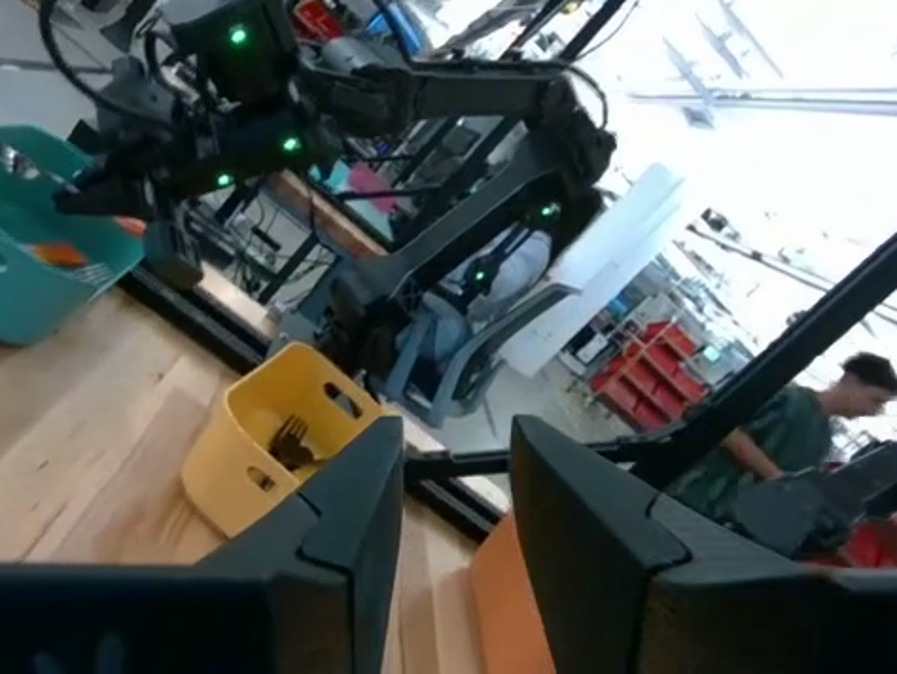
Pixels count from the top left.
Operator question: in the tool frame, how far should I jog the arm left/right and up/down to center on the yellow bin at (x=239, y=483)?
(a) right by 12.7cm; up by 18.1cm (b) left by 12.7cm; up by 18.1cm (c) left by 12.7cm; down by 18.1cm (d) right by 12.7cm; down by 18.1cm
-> c
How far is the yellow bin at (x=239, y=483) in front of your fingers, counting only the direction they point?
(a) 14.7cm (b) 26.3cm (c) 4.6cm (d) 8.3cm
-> b
